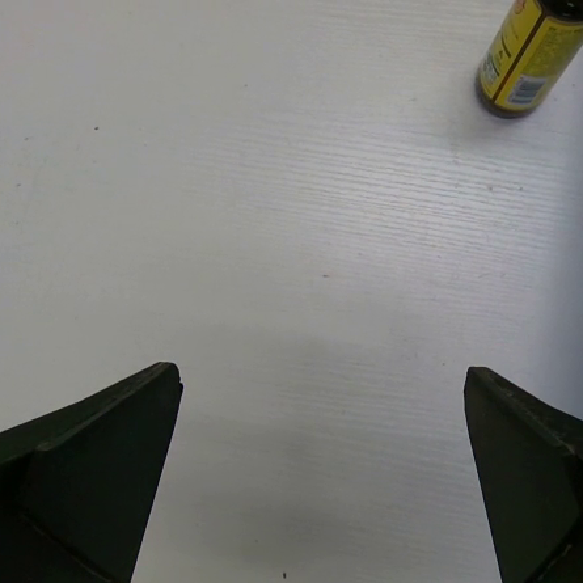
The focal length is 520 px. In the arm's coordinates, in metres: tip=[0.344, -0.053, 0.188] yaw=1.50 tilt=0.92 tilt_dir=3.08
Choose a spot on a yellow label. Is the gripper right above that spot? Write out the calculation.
Yellow label: pixel (535, 45)
Spot straight below the gripper: (336, 356)
Error right in the picture ≈ 0.097 m
Error up in the picture ≈ 0.149 m
Picture right, in the arm's axes = (cos(yaw), sin(yaw)) = (cos(1.50), sin(1.50)) = (0.071, 0.997)
Picture up, in the arm's axes = (-sin(yaw), cos(yaw)) = (-0.997, 0.071)
Move = error right * picture right + error up * picture up = 0.097 * (0.071, 0.997) + 0.149 * (-0.997, 0.071) = (-0.142, 0.107) m
New position = tip + move = (0.344, -0.053) + (-0.142, 0.107) = (0.202, 0.054) m
Distance to move = sqrt((-0.142)^2 + 0.107^2) = 0.178 m
Lined up (within 0.02 m)? 0.178 >= 0.02, so no
